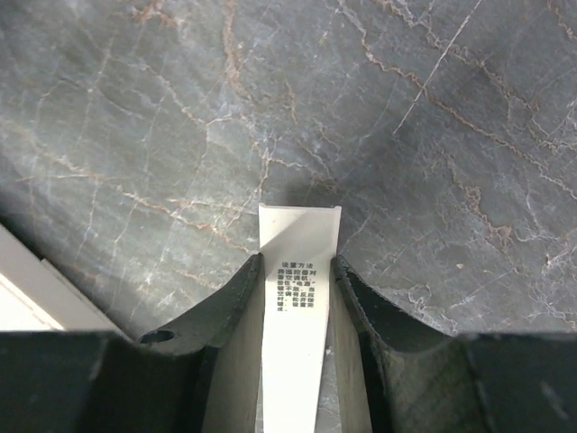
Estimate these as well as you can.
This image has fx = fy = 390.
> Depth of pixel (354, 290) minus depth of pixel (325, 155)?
That's about -43 millimetres.
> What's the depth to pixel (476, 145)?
It's 142 millimetres away.
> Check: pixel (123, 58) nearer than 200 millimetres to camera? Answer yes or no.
Yes
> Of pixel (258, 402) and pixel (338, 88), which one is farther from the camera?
pixel (258, 402)
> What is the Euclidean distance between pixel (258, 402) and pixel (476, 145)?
Best guess: 163 millimetres.
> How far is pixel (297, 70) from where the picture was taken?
Its depth is about 134 millimetres.
